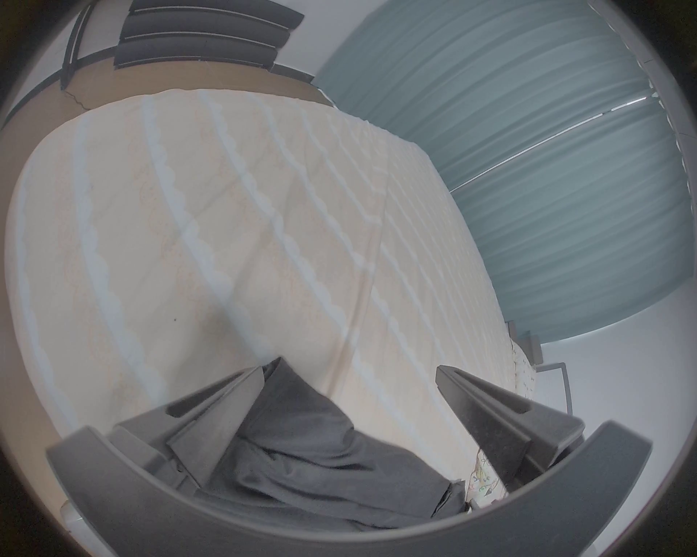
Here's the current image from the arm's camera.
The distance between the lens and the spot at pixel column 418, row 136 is 46 inches.
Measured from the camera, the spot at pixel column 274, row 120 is 8 inches away.
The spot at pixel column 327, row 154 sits 10 inches from the camera.
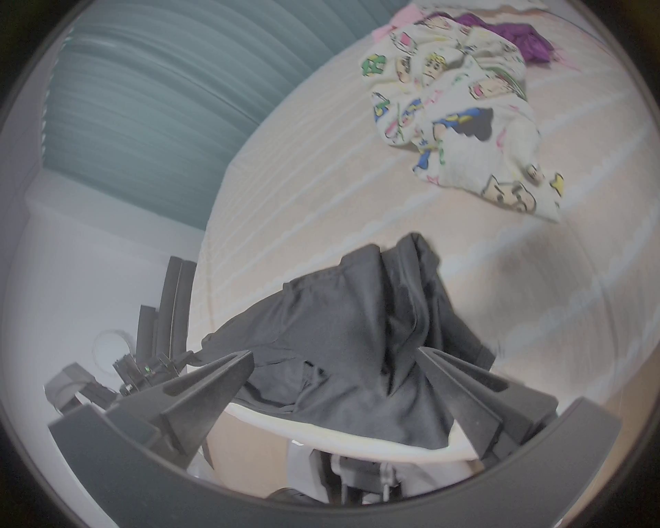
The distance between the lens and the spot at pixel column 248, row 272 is 14 inches.
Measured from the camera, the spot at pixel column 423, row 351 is 3 inches away.
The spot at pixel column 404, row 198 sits 7 inches from the camera.
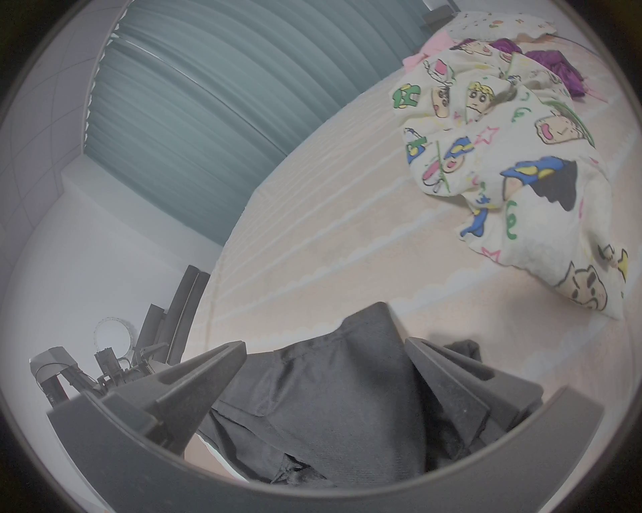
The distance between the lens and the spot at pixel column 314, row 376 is 5 inches.
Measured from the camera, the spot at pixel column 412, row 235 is 6 inches away.
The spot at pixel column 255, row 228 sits 23 inches from the camera.
